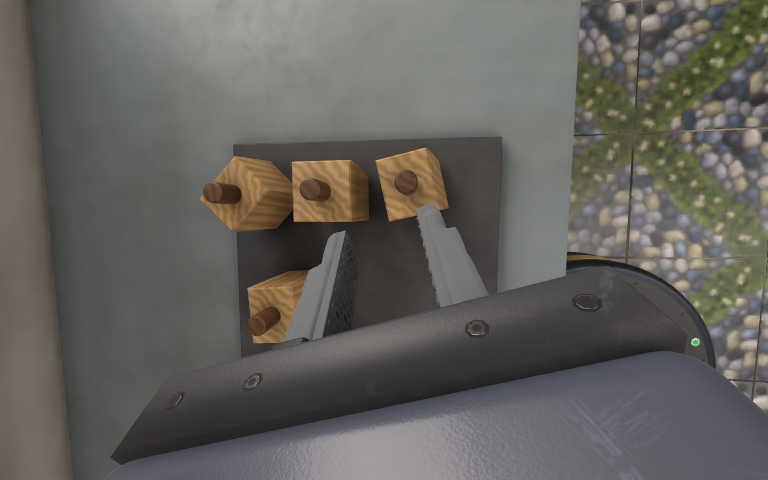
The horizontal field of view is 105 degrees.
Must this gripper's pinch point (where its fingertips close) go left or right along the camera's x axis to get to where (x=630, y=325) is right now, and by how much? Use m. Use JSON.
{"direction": "right", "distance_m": 0.040}

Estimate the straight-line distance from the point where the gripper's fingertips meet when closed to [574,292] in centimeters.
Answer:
10.5

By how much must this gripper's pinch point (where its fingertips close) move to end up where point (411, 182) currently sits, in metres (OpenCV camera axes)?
(0.017, -0.036, 0.042)

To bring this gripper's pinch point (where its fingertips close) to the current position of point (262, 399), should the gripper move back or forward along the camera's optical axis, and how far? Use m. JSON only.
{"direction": "back", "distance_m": 0.094}

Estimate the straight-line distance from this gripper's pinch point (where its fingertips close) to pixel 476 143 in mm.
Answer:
185

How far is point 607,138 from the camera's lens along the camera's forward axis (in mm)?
961

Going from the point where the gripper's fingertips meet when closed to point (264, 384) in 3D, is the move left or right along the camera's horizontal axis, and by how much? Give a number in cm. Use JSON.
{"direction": "left", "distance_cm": 2.7}

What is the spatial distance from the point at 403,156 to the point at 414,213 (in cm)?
4.3

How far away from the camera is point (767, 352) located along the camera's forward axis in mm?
955

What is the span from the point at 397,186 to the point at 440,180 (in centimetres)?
8.3

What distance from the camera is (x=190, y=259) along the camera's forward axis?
0.35m

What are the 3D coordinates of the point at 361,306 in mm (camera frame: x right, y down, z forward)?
(-24, 71, 318)

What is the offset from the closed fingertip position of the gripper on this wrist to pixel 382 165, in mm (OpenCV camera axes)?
(-2, -53, 68)

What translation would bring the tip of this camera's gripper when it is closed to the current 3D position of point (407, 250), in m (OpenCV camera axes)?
(0.023, 0.013, 0.151)

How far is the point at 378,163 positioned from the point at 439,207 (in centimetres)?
5.6

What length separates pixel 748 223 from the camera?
93.1cm

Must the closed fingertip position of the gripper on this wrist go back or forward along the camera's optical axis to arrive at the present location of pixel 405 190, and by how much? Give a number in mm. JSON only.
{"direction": "forward", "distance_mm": 43}

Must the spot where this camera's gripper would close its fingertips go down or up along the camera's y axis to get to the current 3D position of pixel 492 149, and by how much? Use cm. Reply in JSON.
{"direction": "up", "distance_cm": 8.5}

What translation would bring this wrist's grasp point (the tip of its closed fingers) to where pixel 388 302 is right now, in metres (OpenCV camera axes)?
(0.004, 0.068, 0.158)

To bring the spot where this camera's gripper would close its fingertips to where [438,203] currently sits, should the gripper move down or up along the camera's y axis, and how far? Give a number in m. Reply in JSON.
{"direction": "up", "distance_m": 0.025}
